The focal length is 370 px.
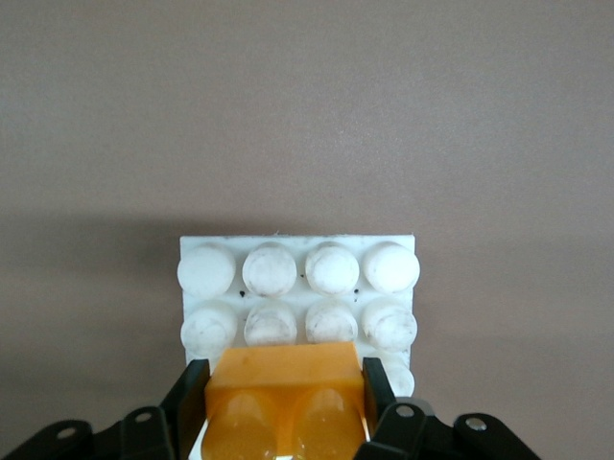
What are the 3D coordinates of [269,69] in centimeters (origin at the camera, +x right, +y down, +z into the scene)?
(-2.2, -8.7, 19.6)

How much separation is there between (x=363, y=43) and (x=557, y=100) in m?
0.116

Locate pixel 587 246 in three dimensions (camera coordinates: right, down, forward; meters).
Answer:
(0.168, 0.008, 0.223)

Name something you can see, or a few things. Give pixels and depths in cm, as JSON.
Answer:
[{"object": "yellow block", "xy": [285, 396], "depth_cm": 13.6}]

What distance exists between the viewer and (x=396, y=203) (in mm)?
211

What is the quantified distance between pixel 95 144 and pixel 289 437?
0.171 m

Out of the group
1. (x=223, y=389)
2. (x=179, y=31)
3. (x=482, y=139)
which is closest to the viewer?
(x=223, y=389)

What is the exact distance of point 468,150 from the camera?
0.688ft

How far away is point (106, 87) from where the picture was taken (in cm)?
19.0

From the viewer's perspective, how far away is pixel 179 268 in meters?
0.187

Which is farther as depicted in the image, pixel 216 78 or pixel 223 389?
pixel 216 78

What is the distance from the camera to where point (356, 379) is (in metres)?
0.139

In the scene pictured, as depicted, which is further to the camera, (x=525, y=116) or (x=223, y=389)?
(x=525, y=116)

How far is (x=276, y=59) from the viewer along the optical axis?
195 millimetres

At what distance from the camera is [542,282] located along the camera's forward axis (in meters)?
0.224

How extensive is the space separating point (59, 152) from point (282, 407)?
17.1 cm

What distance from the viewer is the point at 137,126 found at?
194mm

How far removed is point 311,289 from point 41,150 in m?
0.159
